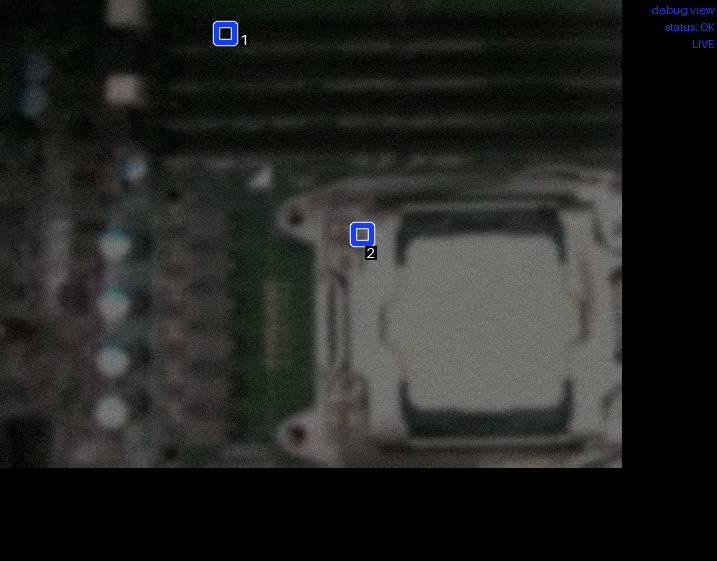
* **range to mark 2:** 0.190m
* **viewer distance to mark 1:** 0.200m
